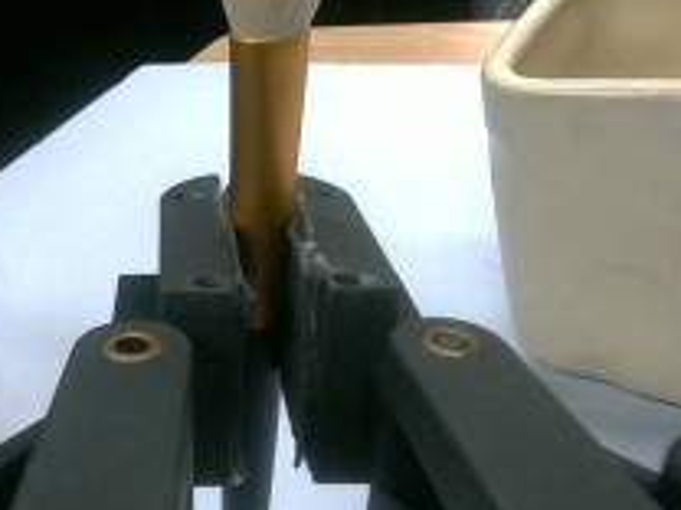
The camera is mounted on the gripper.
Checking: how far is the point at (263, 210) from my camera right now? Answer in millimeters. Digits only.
102
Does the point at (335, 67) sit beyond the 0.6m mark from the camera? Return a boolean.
false
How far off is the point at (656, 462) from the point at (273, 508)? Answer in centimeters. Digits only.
11
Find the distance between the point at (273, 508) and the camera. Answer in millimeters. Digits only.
233
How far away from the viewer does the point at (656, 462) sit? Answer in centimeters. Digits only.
22
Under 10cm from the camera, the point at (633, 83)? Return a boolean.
false
